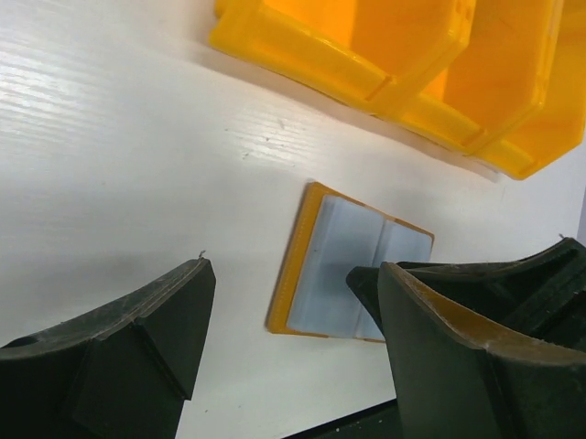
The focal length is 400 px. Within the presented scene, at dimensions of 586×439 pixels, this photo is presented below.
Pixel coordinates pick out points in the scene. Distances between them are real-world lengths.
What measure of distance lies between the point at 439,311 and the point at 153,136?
0.535 ft

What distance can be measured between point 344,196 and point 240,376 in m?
0.141

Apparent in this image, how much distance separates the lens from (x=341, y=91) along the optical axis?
0.234 metres

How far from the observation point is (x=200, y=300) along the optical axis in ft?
0.440

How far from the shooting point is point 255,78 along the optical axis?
23.3cm

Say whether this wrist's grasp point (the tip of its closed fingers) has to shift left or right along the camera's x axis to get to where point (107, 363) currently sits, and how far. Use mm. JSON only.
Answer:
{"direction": "left", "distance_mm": 35}

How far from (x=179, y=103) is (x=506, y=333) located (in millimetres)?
183

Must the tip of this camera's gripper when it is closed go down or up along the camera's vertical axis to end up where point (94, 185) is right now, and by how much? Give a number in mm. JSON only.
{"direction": "up", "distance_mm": 34}

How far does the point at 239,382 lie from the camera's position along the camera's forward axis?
0.253 m

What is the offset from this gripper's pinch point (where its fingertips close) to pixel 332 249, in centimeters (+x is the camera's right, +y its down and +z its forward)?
(2.7, 0.2, 12.4)

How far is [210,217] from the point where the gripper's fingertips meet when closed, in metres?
0.091

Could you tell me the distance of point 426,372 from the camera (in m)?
0.087

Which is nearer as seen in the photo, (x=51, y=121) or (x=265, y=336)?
(x=51, y=121)

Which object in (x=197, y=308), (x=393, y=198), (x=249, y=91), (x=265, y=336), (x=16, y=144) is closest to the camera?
(x=197, y=308)

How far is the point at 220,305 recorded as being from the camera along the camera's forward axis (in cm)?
23.7

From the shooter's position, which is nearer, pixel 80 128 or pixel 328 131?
pixel 80 128

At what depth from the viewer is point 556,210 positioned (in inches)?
22.21

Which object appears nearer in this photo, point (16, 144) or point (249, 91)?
point (16, 144)

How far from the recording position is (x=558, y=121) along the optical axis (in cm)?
37.2

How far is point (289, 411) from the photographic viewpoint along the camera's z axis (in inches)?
11.16

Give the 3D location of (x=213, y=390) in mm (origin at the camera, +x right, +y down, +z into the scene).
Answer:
(-48, 105, 242)

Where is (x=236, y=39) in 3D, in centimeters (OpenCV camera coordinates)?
(-2.6, -8.4, 18.7)

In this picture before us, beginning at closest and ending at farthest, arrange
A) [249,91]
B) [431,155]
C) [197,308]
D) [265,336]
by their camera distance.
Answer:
1. [197,308]
2. [249,91]
3. [265,336]
4. [431,155]

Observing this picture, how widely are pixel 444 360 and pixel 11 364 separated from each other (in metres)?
0.070

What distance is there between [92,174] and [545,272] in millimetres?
212

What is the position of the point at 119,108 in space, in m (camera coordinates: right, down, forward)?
(-0.082, -0.052, 0.190)
